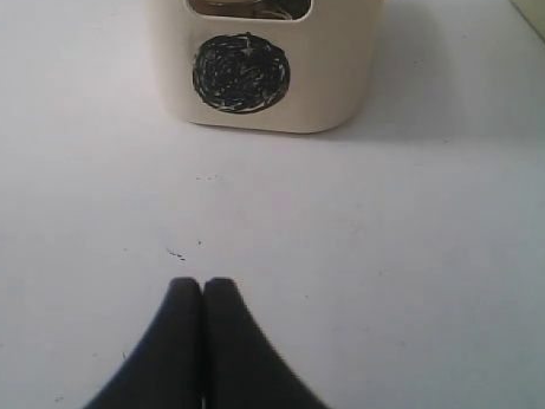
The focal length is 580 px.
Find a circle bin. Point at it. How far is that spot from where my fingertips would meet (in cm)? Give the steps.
Where the fingertips would meet: at (202, 320), depth ≈ 12.0 cm
Circle bin: at (286, 76), depth ≈ 38.5 cm
Ahead = object depth - fingertip depth = 38.5 - 12.0 = 26.5 cm
Right of the fingertips ≈ 5.9 cm
Down from the fingertips ≈ -9.1 cm
Distance = √(ahead² + right² + down²) = √(26.5² + 5.9² + (-9.1)²) = 28.6 cm
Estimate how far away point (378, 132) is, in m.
0.422
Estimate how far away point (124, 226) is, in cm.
35.5
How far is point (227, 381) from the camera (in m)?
0.079
